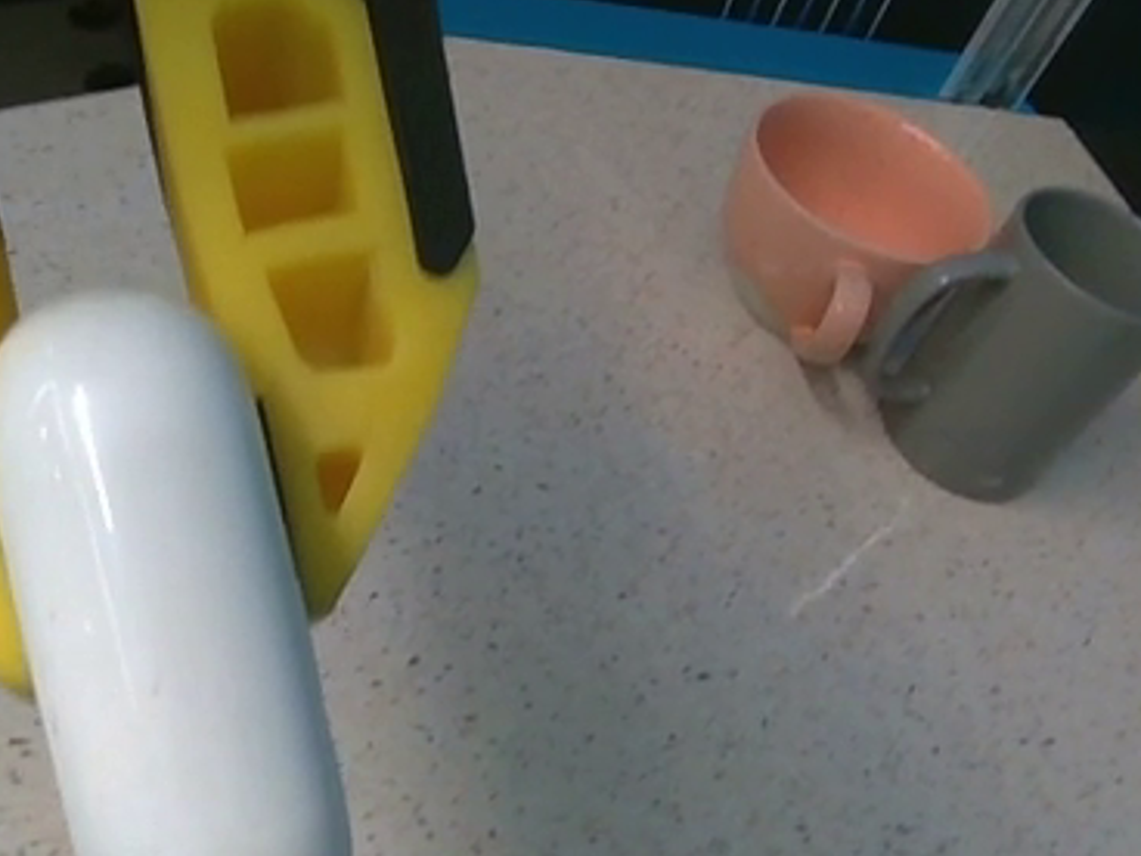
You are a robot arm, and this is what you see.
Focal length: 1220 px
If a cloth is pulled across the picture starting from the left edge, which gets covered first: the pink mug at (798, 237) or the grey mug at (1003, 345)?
the pink mug
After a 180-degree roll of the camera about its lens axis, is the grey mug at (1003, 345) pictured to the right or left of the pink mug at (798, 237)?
left
